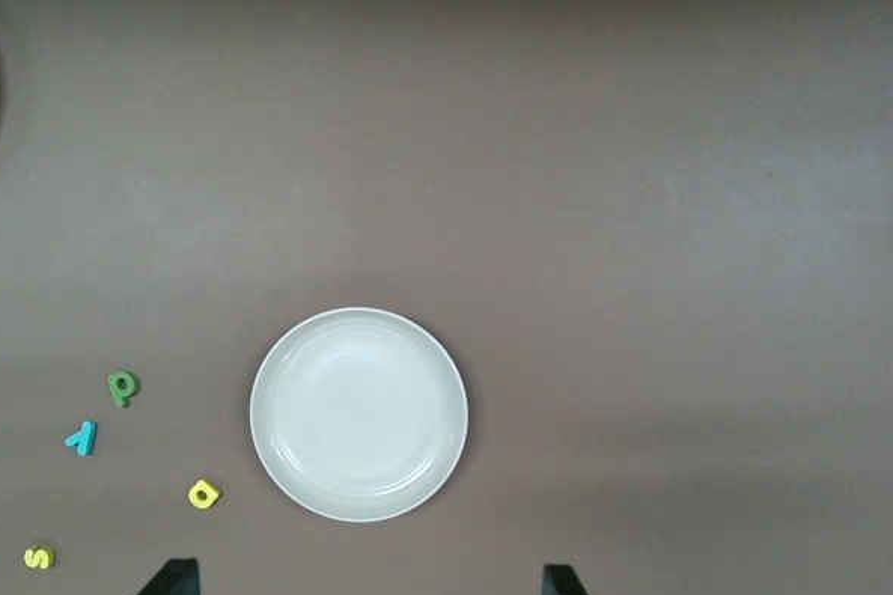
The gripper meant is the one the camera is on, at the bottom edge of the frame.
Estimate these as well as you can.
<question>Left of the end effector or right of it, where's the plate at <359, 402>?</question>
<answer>left</answer>
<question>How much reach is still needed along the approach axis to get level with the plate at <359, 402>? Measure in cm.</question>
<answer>about 38.4 cm</answer>
